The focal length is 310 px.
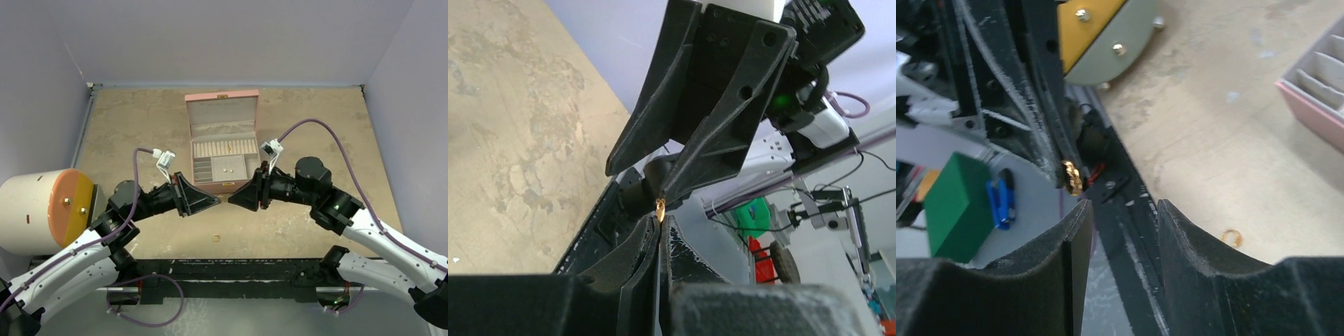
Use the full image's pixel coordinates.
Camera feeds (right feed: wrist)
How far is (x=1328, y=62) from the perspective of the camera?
0.276 metres

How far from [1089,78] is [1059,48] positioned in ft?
1.254

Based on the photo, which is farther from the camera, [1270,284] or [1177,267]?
[1177,267]

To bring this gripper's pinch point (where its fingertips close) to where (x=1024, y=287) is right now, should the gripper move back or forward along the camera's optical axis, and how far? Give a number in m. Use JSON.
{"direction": "back", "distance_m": 0.099}

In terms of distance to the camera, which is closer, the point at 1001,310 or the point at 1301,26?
the point at 1001,310

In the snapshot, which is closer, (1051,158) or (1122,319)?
(1051,158)

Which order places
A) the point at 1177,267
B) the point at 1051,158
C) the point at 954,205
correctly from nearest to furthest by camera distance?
the point at 1177,267, the point at 1051,158, the point at 954,205

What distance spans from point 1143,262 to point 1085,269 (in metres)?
0.325

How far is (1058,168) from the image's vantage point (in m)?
0.157

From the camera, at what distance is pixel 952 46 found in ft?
0.589

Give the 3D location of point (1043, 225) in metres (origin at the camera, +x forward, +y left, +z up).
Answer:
(0.602, 0.151, -0.114)

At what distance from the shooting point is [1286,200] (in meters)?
0.334

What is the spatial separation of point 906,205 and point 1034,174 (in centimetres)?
111.1

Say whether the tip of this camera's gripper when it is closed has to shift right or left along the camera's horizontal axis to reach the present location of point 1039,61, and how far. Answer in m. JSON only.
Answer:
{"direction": "left", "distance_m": 0.048}

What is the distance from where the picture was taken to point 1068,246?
8.8 cm

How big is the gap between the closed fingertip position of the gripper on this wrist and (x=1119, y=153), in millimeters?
382

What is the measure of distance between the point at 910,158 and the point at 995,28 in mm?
940

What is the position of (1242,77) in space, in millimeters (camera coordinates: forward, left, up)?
(420, -171, 126)

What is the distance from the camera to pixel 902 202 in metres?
1.438

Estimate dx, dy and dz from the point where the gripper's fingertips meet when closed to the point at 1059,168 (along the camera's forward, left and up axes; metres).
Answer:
(0.008, 0.033, 0.018)

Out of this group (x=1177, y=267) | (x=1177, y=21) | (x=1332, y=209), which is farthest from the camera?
(x=1177, y=21)

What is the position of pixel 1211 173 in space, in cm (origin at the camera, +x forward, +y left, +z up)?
(40.6, -12.3, -0.8)

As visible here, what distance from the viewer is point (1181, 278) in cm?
8.0

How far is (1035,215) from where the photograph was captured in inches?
24.83

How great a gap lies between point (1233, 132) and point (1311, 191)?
0.405 ft

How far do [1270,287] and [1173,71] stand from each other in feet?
1.682

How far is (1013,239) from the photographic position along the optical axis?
658mm
